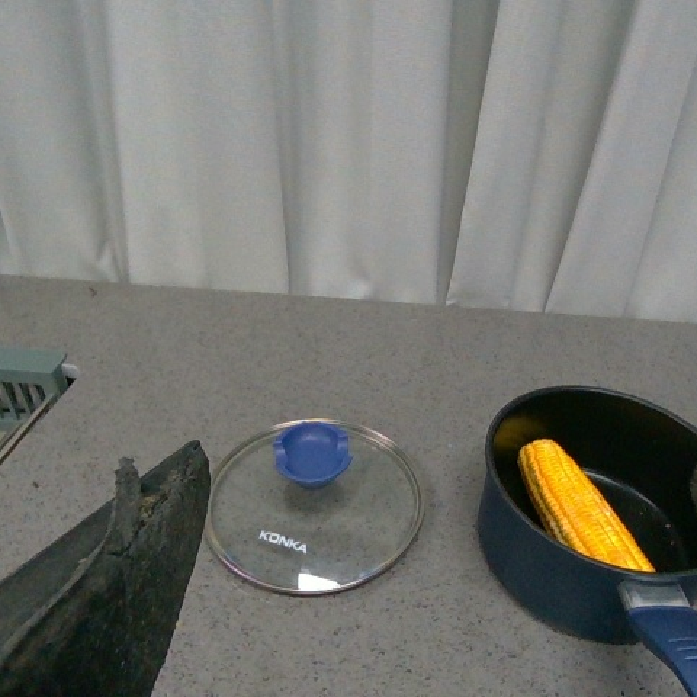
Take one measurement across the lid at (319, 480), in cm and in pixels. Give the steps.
Real size: about 12.4 cm
Edge pixels: (304, 593), (328, 419)
Apparent size = sqrt((328 - 304)^2 + (593 - 419)^2) = 176 px
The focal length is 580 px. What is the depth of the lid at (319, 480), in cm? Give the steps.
Distance from the camera = focal length * real size / apparent size = 580 * 12.4 / 176 = 40.9 cm
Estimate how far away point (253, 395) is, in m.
0.555
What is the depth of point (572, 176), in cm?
63.8
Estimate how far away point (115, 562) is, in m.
0.070
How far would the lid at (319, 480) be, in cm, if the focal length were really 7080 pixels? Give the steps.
Distance from the camera = focal length * real size / apparent size = 7080 * 12.4 / 176 = 498.8 cm
